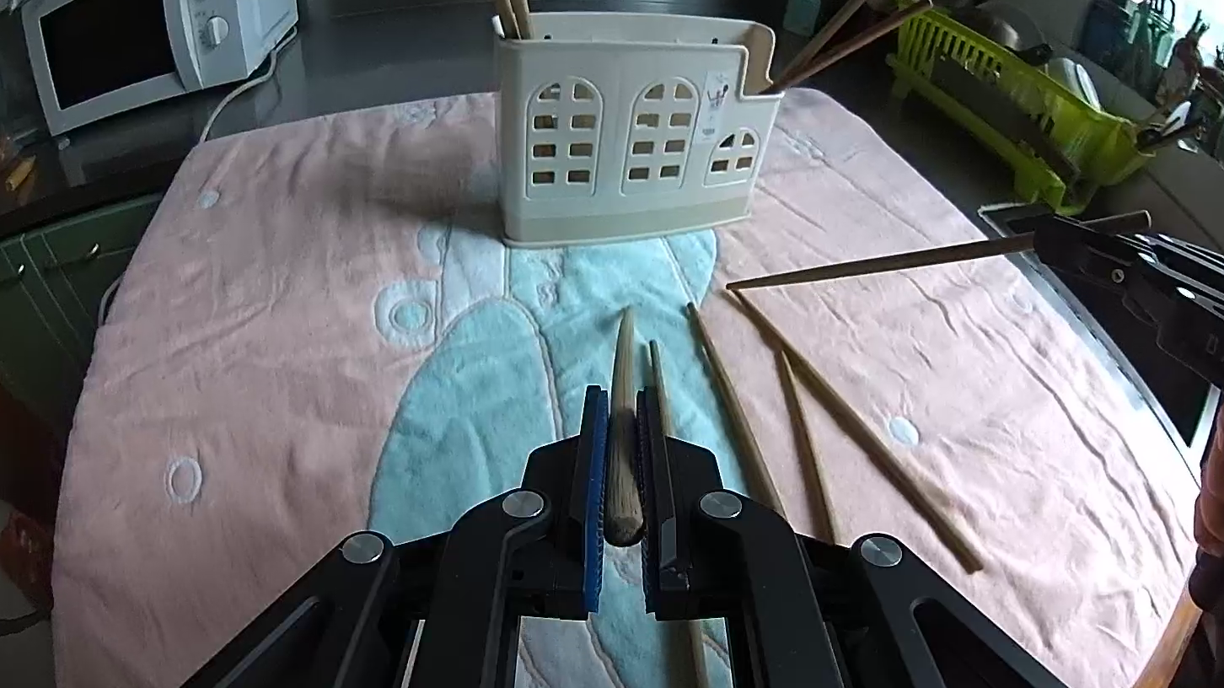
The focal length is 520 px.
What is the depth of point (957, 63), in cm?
62.6
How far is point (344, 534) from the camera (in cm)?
18.7
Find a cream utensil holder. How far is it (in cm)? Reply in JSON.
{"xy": [636, 141], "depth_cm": 31.5}
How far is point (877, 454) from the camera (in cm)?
25.3
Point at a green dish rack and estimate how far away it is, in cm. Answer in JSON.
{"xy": [1034, 105], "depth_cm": 53.5}
